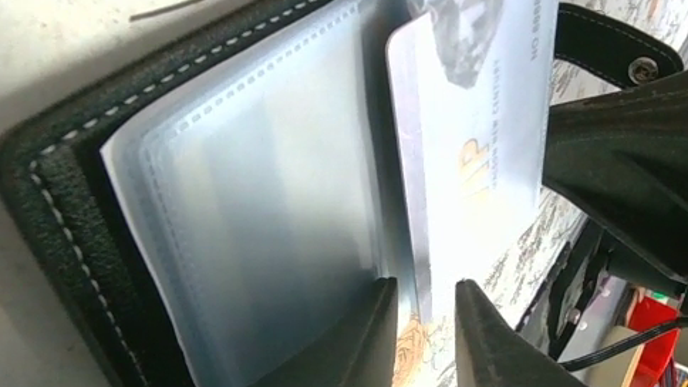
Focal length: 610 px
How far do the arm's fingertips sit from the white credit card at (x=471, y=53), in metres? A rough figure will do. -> I estimate 0.06 m.
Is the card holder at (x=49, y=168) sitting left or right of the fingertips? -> Left, I think.
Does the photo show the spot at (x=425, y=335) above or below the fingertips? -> The spot at (x=425, y=335) appears below the fingertips in the photo.
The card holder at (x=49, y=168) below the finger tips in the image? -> No.
